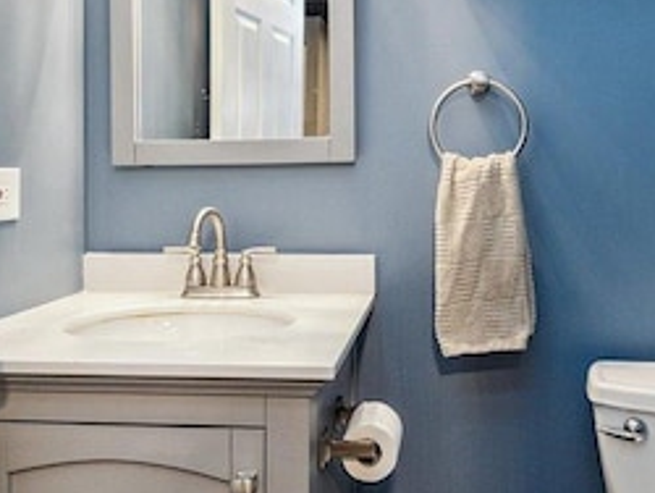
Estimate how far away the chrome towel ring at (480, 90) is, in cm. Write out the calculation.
Edges: (427, 120), (530, 120)
Real span ≈ 19.6 cm
Span in pixels = 530 - 427 = 103 px
Focal length ≈ 790 px
Depth = focal length × real span / span in pixels = 790 × 19.6 / 103 = 150.3 cm
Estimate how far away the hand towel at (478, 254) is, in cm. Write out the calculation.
Edges: (481, 155), (485, 355)
Real span ≈ 35.9 cm
Span in pixels = √((485 - 481)² + (355 - 155)²) = 200 px
Depth = focal length × real span / span in pixels = 790 × 35.9 / 200 = 141.8 cm
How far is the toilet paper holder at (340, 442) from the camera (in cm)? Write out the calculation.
Edges: (364, 403), (364, 464)
Real span ≈ 8.9 cm
Span in pixels = 464 - 403 = 61 px
Depth = focal length × real span / span in pixels = 790 × 8.9 / 61 = 115.3 cm
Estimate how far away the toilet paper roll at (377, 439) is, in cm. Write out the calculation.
Edges: (372, 400), (372, 484)
Real span ≈ 12.7 cm
Span in pixels = 484 - 400 = 84 px
Depth = focal length × real span / span in pixels = 790 × 12.7 / 84 = 119.4 cm
